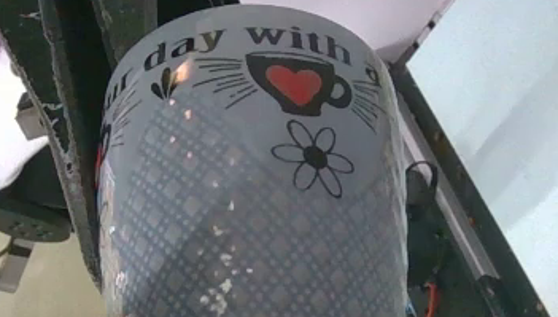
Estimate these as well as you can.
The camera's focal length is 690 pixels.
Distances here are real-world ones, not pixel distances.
**Question:** Quick check: how far is the point at (344, 115) from the point at (533, 117)? A rough figure will do. Answer in a sentence.
**Answer:** The straight-line distance between the point at (344, 115) and the point at (533, 117) is 52 cm.

**Question:** depth of the point at (533, 117)
A rough figure will do. Answer in a sentence.
**Answer:** The image puts the point at (533, 117) at a depth of 61 cm.

**Question:** Let me know the depth of the point at (169, 147). A rough figure will do. Answer in a sentence.
**Answer:** The camera sees the point at (169, 147) at a depth of 13 cm.

**Question:** Give the depth of the point at (344, 115) relative to the camera. A rough figure will do. Answer in a sentence.
**Answer:** The z-distance from the camera to the point at (344, 115) is 13 cm.

**Question:** What is the true 3D distance from the point at (169, 147) to the point at (428, 247)? A rough figure will do. Answer in a sentence.
**Answer:** The real-world distance between the point at (169, 147) and the point at (428, 247) is approximately 55 cm.

**Question:** Work out how far the point at (550, 31) is from the point at (468, 231). A rough figure will do. Answer in a sentence.
**Answer:** A string stretched from the point at (550, 31) to the point at (468, 231) would measure 19 cm.

